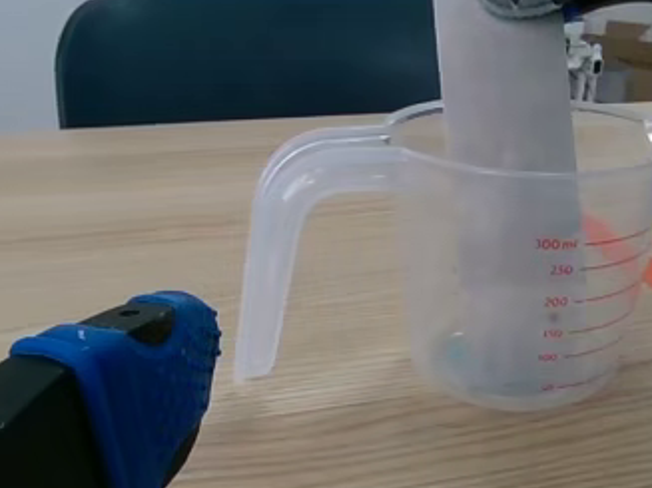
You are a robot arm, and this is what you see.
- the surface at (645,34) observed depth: 2010 mm
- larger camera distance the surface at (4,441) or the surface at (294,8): the surface at (294,8)
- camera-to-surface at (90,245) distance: 399 mm
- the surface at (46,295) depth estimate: 346 mm
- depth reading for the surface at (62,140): 579 mm
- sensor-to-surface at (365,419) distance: 253 mm
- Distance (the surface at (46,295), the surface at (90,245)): 57 mm
